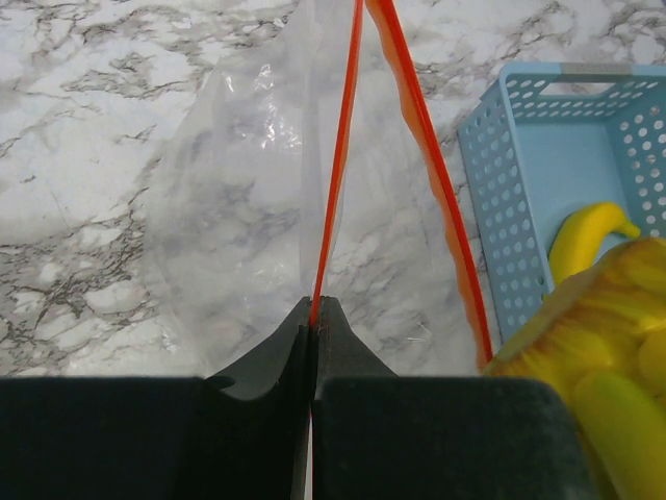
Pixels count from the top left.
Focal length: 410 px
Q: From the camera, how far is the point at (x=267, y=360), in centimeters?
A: Approximately 8.7 cm
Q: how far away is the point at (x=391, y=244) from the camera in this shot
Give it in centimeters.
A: Approximately 36.4 cm
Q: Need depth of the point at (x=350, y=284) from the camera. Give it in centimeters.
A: Approximately 34.7 cm
